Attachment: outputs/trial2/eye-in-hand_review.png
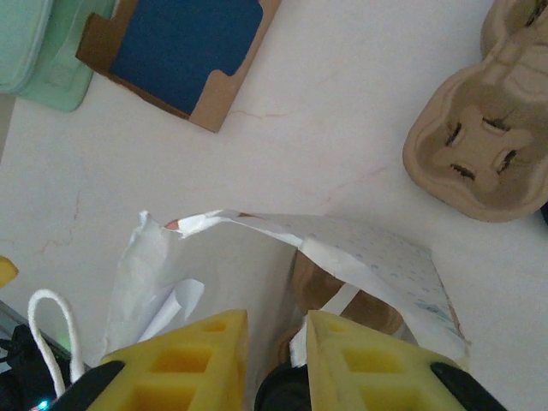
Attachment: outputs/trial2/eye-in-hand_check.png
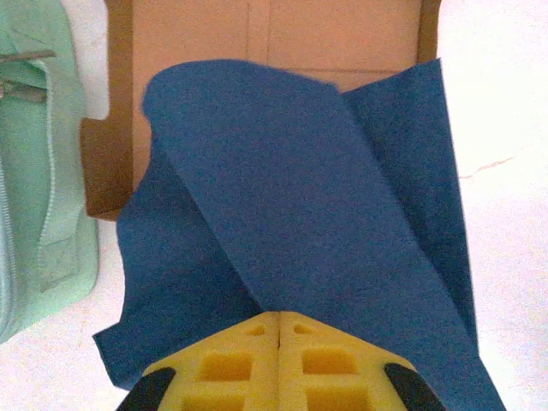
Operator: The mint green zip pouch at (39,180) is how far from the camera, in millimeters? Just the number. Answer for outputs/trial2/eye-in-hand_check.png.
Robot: 207
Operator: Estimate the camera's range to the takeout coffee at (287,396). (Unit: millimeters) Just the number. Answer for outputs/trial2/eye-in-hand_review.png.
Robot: 264
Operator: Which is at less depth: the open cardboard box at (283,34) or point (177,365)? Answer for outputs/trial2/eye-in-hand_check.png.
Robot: point (177,365)
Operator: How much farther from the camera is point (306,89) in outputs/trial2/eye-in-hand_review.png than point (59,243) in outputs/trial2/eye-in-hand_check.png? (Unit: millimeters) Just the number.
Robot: 149
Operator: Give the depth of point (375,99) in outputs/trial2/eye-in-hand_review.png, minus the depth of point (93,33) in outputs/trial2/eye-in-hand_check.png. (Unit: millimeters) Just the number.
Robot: 96
